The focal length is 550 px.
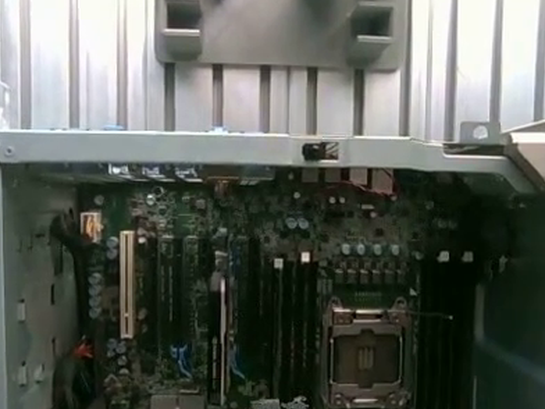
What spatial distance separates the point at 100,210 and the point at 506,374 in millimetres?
340

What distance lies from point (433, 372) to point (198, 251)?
22.4cm

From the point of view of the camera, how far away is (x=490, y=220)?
0.440 m

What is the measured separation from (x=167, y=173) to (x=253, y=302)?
0.419 ft

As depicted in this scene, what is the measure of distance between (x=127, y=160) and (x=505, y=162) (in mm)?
216

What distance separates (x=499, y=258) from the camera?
42.7cm

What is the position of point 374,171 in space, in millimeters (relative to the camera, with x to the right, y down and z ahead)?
(78, -24, 427)

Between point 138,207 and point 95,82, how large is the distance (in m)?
0.113

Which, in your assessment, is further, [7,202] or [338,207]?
[338,207]

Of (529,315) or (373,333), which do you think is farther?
(373,333)

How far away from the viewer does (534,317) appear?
1.229 ft

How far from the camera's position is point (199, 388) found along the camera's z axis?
44.2 centimetres

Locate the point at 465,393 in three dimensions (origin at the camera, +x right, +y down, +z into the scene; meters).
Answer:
(0.165, 0.161, 0.460)

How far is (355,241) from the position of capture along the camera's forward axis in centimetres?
45.5

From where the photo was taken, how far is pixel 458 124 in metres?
0.486

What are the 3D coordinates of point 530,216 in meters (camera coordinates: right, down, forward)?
(0.177, 0.009, 0.380)

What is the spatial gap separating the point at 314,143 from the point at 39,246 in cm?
19.4

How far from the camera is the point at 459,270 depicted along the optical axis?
459 mm

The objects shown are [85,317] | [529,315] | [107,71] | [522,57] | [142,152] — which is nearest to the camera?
[142,152]

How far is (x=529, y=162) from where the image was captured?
316 millimetres

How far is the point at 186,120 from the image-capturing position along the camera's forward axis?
0.465 m

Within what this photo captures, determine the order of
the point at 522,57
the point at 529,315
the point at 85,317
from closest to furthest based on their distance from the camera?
the point at 529,315 < the point at 85,317 < the point at 522,57

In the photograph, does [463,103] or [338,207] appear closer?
[338,207]
